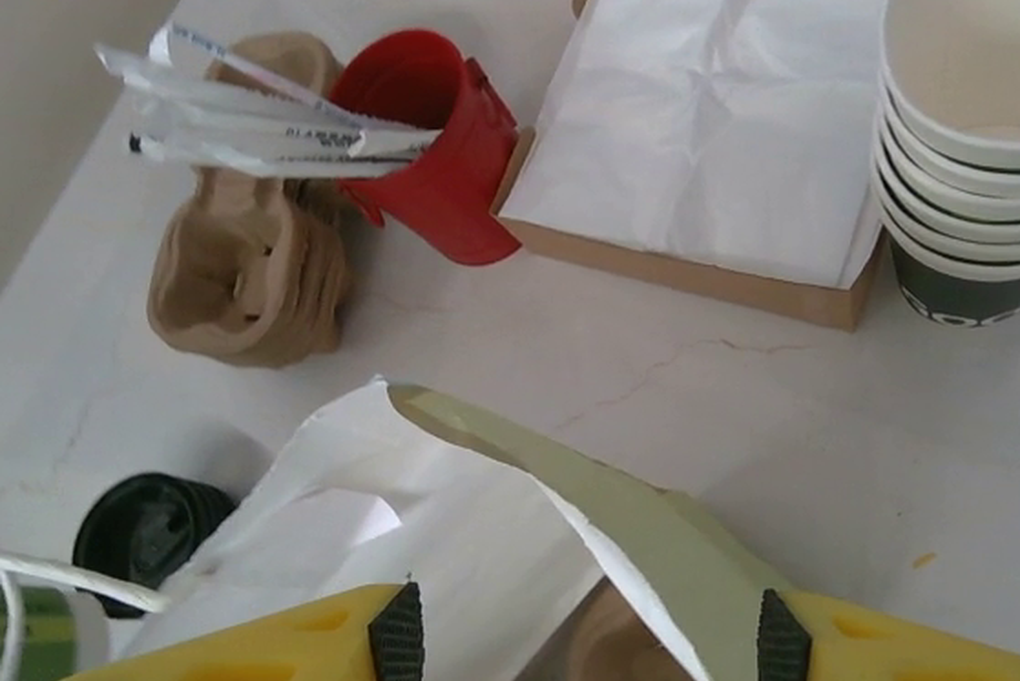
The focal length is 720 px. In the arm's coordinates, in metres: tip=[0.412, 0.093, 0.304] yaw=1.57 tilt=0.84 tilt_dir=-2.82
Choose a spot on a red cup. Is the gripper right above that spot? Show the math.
Red cup: pixel (429, 145)
Spot straight below the gripper: (659, 614)
Offset right in the picture ~ -0.152 m
Offset up in the picture ~ 0.227 m
Picture right, in the arm's axes = (cos(yaw), sin(yaw)) = (cos(1.57), sin(1.57)) = (0.001, 1.000)
Picture up, in the arm's axes = (-sin(yaw), cos(yaw)) = (-1.000, 0.001)
Move = offset right * picture right + offset up * picture up = -0.152 * (0.001, 1.000) + 0.227 * (-1.000, 0.001) = (-0.227, -0.152) m
Goal = tip + move = (0.412, 0.093) + (-0.227, -0.152) = (0.185, -0.059) m
Length of the move = sqrt((-0.227)**2 + (-0.152)**2) = 0.273 m
Lined up (within 0.02 m)? 0.273 >= 0.02, so no
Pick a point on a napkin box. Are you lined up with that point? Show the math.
Napkin box: pixel (712, 108)
Spot straight below the gripper: (659, 614)
Offset right in the picture ~ -0.012 m, after correcting for the viewing angle (in raw pixels, the point is right of the landing spot)
Offset up in the picture ~ 0.256 m
Picture right, in the arm's axes = (cos(yaw), sin(yaw)) = (cos(1.57), sin(1.57)) = (0.001, 1.000)
Picture up, in the arm's axes = (-sin(yaw), cos(yaw)) = (-1.000, 0.001)
Move = offset right * picture right + offset up * picture up = -0.012 * (0.001, 1.000) + 0.256 * (-1.000, 0.001) = (-0.256, -0.012) m
Goal = tip + move = (0.412, 0.093) + (-0.256, -0.012) = (0.156, 0.081) m
Length of the move = sqrt((-0.256)**2 + (-0.012)**2) = 0.256 m
Lined up (within 0.02 m)? 0.256 >= 0.02, so no
